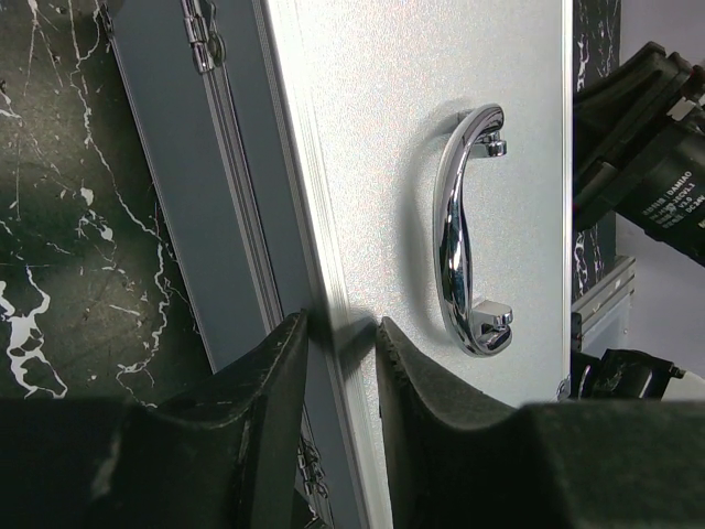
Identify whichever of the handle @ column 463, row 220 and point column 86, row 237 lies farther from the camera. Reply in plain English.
Between the handle @ column 463, row 220 and point column 86, row 237, the more distant from the lens is point column 86, row 237.
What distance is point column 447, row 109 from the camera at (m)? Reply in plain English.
The z-distance from the camera to point column 447, row 109 is 0.15 m.
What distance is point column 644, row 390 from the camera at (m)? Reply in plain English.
Point column 644, row 390 appears at a camera distance of 0.46 m.
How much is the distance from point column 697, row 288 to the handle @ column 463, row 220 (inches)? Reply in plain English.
The direct distance between point column 697, row 288 and the handle @ column 463, row 220 works out to 28 in.
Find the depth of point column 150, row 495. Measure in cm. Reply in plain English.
Measured from the camera, point column 150, row 495 is 4 cm away.
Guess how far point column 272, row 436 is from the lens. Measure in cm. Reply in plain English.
From the viewpoint of this photo, point column 272, row 436 is 8 cm away.
